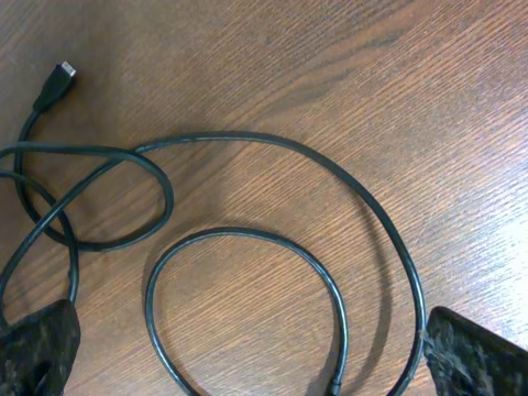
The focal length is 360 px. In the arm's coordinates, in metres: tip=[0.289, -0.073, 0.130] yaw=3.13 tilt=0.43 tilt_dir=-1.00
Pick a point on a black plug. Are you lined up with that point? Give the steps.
Black plug: pixel (57, 83)
Where the gripper would land: (308, 234)
Offset right in the image ≈ -0.181 m
Offset up in the image ≈ 0.104 m
Image right, in the arm's axes = (cos(yaw), sin(yaw)) = (cos(3.13), sin(3.13)) = (-1.000, 0.012)
Image up, in the arm's axes = (-sin(yaw), cos(yaw)) = (-0.012, -1.000)
Move = offset right · image right + offset up · image up = -0.181 · (-1.000, 0.012) + 0.104 · (-0.012, -1.000) = (0.180, -0.106) m
Target = tip + move = (0.289, -0.073) + (0.180, -0.106) = (0.469, -0.179) m
Distance to move = √(0.180² + (-0.106)²) = 0.209 m
Lined up (within 0.02 m)? 0.209 ≥ 0.02, so no
